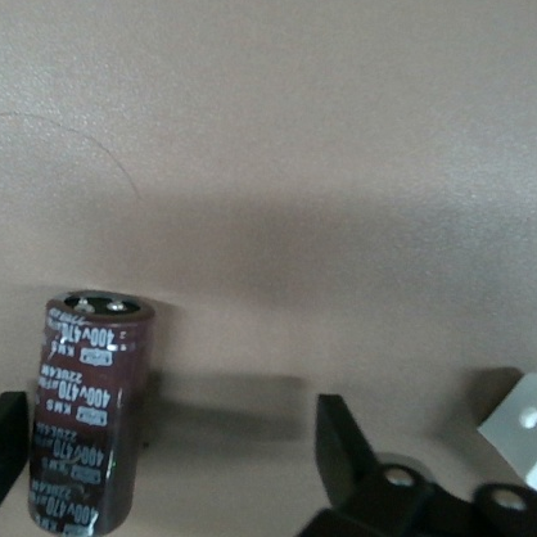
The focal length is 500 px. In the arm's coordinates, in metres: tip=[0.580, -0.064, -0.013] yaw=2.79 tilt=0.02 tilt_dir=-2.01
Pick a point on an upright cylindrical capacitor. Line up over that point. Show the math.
Upright cylindrical capacitor: pixel (88, 410)
Going straight down, the gripper lands at: (172, 422)
Error right in the image ≈ -0.019 m
Error up in the image ≈ 0.020 m
Image right, in the arm's axes = (cos(yaw), sin(yaw)) = (cos(2.79), sin(2.79)) = (-0.939, 0.344)
Image up, in the arm's axes = (-sin(yaw), cos(yaw)) = (-0.344, -0.939)
Move = error right * image right + error up * image up = -0.019 * (-0.939, 0.344) + 0.020 * (-0.344, -0.939) = (0.011, -0.025) m
New position = tip + move = (0.580, -0.064) + (0.011, -0.025) = (0.591, -0.089) m
Distance to move = sqrt(0.011^2 + (-0.025)^2) = 0.027 m
Lined up to begin with (within 0.02 m)? 0.027 >= 0.02, so no
